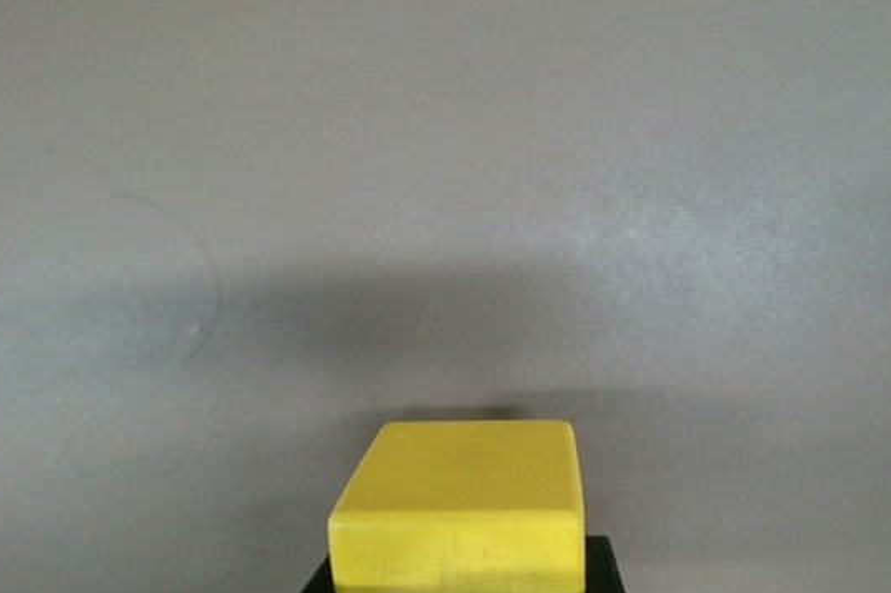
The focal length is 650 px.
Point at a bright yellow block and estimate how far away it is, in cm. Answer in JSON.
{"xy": [455, 523], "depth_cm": 11.9}
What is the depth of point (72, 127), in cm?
18.9
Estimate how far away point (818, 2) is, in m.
0.18
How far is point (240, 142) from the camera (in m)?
0.19
